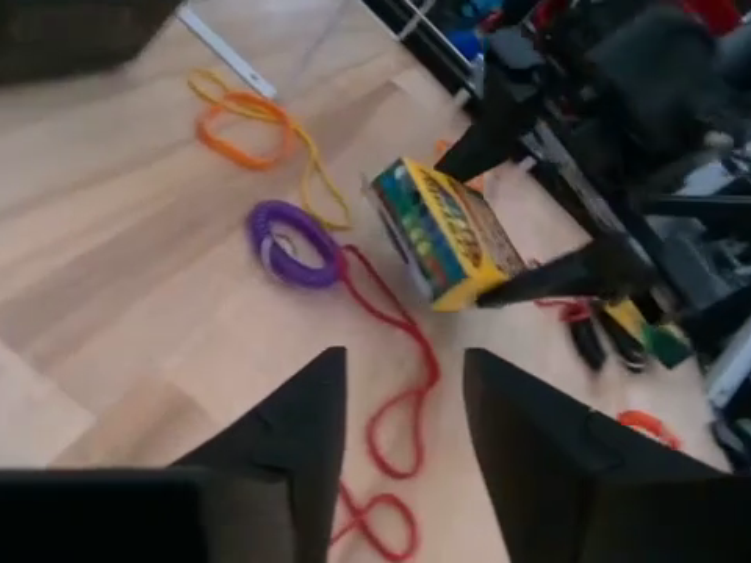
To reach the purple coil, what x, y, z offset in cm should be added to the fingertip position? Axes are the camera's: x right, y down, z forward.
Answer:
(-5.4, -5.6, 14.2)
